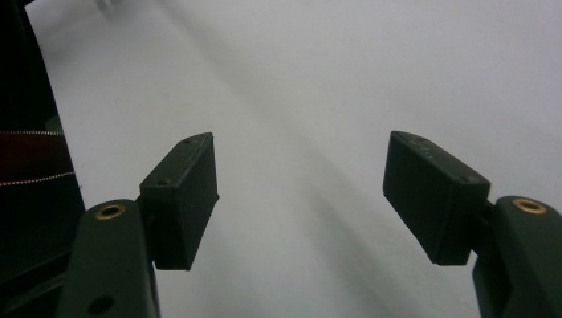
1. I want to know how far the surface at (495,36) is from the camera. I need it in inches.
7.9 inches.
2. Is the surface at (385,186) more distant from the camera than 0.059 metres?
Yes.
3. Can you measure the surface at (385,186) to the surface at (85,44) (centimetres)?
37.2 centimetres.
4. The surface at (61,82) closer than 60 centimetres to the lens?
Yes.
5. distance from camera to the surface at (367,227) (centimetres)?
14.9 centimetres.
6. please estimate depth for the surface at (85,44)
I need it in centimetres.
33.0 centimetres.
